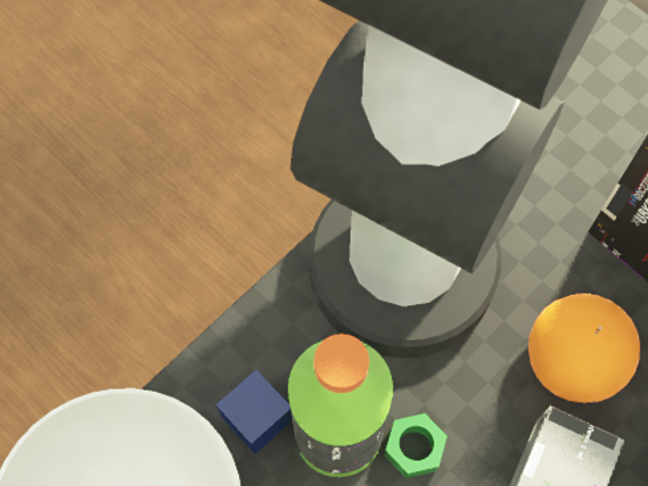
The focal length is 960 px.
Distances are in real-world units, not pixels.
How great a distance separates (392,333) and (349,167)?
0.195m

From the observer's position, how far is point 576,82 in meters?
0.805

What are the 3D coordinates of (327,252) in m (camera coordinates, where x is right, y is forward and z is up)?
(0.003, 0.706, -0.007)

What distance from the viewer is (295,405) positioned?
1.837ft

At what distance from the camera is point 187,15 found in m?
1.840

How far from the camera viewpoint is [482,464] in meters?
0.678

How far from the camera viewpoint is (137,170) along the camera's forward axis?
1.709 m

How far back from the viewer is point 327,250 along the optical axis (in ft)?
2.320

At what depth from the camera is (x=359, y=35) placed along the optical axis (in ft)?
1.708

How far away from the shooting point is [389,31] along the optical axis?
1.382ft

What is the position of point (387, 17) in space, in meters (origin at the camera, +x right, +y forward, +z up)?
(0.027, 0.409, 0.095)

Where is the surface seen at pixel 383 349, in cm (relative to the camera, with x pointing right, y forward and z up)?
(4.3, 69.5, -7.8)

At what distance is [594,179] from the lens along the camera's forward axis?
2.521ft
